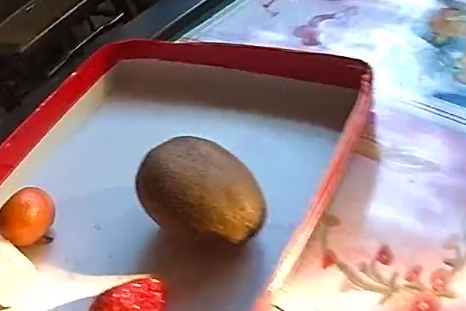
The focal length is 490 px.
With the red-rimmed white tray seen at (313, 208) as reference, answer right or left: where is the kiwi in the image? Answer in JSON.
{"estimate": "left"}
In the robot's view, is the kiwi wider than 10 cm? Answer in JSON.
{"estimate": false}
